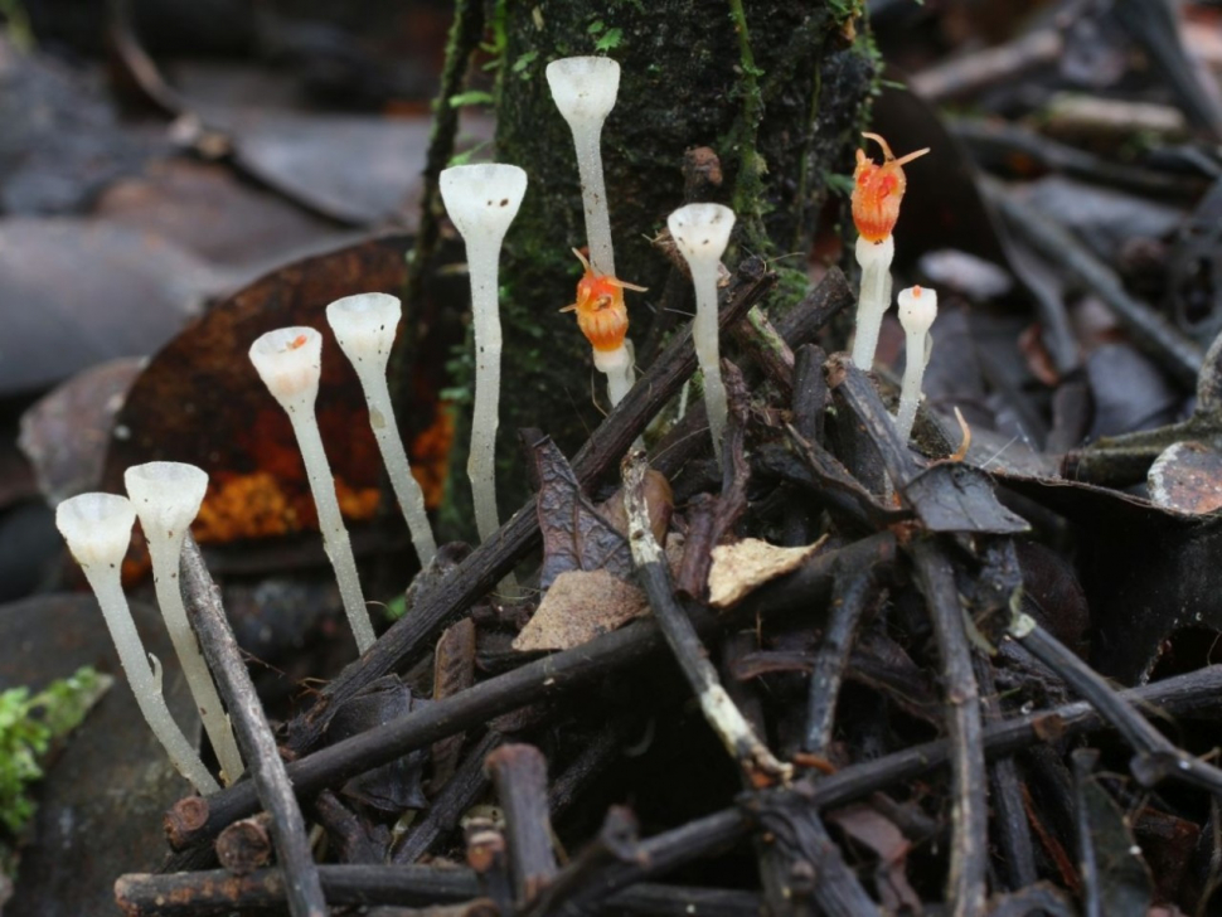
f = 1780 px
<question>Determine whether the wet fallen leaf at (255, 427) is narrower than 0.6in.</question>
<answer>No</answer>
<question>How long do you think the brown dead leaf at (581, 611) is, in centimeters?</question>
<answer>close to 1.2cm</answer>
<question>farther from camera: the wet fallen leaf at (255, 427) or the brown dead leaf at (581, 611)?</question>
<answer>The wet fallen leaf is the more distant one.</answer>
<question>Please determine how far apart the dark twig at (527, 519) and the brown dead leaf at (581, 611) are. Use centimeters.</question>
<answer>Around 1.5cm.</answer>
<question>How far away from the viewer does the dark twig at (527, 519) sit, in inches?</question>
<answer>I'd estimate 6.6in.</answer>
